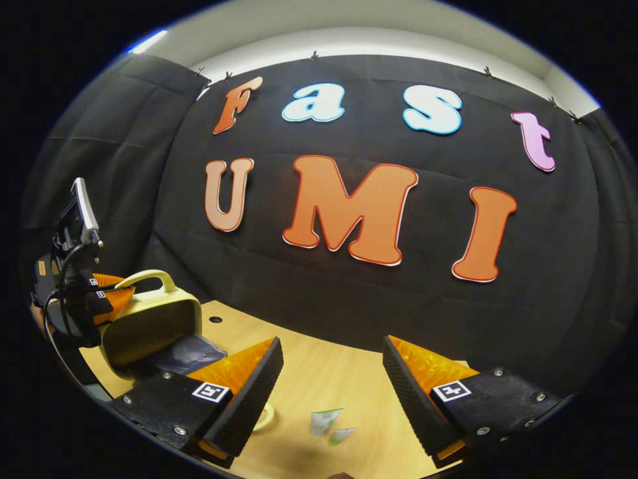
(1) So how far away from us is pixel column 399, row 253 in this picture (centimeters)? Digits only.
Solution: 53.4
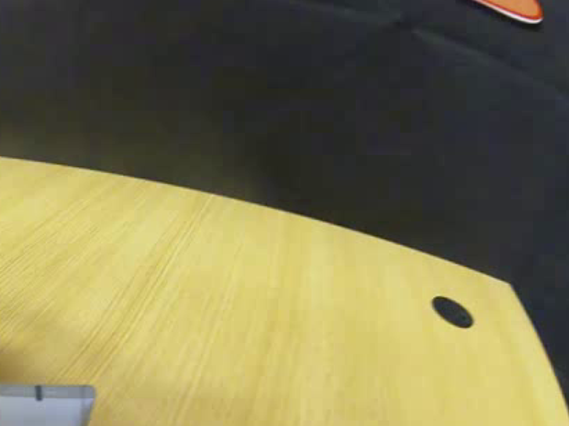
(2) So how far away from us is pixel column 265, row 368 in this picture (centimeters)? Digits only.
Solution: 30.6
